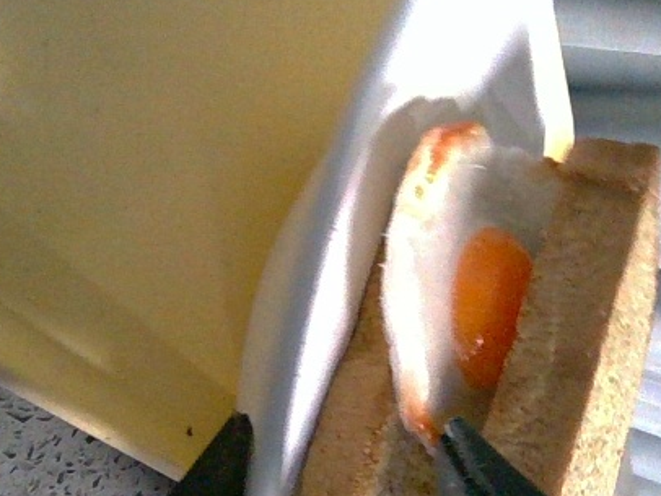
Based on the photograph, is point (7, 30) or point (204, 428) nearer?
point (7, 30)

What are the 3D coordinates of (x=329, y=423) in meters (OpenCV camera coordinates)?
(0.000, 0.036, 0.133)

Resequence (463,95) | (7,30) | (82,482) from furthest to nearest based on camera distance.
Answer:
(463,95), (82,482), (7,30)

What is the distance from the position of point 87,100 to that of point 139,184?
0.060 feet

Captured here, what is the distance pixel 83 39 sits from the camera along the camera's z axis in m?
0.110

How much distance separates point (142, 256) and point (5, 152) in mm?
33

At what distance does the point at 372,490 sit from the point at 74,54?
0.321 ft

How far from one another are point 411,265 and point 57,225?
6.7 centimetres

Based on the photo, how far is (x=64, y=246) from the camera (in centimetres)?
10.9

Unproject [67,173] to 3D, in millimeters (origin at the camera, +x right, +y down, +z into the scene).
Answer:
(-45, -13, 109)

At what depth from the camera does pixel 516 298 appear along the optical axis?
14.3 cm

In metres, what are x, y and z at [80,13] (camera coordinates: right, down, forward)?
(-0.042, -0.039, 0.110)

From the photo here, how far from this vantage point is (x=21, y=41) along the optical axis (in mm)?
101

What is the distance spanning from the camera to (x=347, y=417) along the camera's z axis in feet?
0.433

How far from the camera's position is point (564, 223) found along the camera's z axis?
0.146 metres

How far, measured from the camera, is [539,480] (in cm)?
12.5

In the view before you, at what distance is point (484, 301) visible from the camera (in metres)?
0.142

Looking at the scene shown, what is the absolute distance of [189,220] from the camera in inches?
5.25

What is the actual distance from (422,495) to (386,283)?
0.153 feet

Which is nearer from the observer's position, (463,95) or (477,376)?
(477,376)

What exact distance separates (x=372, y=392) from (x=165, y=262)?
0.049 metres

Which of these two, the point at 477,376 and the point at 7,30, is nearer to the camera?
the point at 7,30

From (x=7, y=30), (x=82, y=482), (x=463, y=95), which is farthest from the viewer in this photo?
(x=463, y=95)
